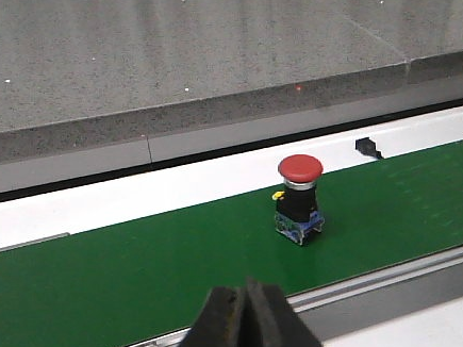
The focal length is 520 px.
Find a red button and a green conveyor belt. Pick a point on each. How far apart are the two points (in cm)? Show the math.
Red button: pixel (300, 168), depth: about 43.6 cm
Green conveyor belt: pixel (71, 298), depth: about 43.7 cm
Gap across the image: about 21.8 cm
Depth gap = 43.7 - 43.6 = 0.1 cm
Straight-line distance = sqrt(gap across the image^2 + depth gap^2) = sqrt(21.8^2 + 0.1^2) = 21.8 cm
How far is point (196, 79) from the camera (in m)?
0.719
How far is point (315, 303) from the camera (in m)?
0.438
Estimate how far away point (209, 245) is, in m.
0.481
